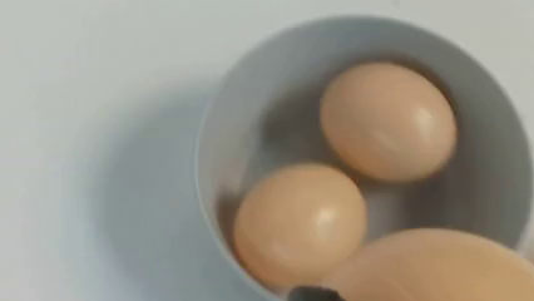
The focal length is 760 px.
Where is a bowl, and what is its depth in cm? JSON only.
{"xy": [261, 127], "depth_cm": 33.0}
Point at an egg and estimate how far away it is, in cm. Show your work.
Position in the image: (386, 121)
Edges: (321, 122), (455, 122)
Size in pixels = 455 - 321 = 134 px
True size: about 5.2 cm
Depth = focal length * true size / size in pixels = 760 * 5.2 / 134 = 29.5 cm
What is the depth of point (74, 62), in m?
0.378
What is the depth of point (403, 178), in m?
0.300
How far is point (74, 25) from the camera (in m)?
0.387
